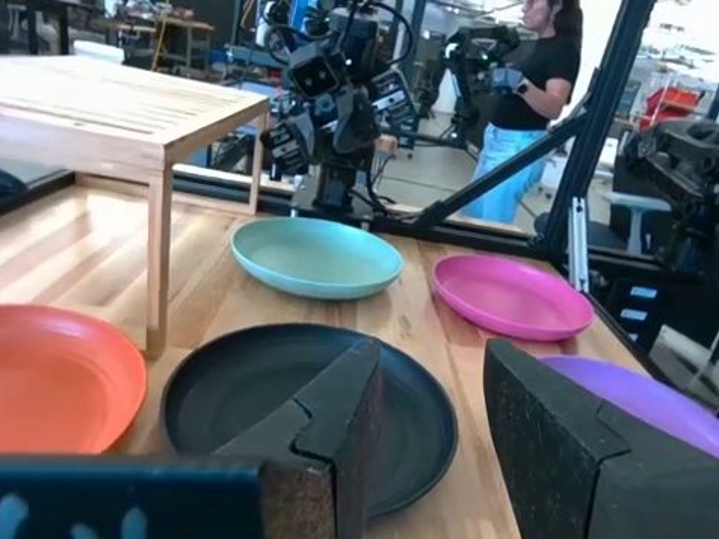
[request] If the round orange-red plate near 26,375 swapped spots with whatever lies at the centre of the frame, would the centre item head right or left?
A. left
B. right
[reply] A
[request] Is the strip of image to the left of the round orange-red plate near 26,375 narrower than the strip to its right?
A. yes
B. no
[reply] A
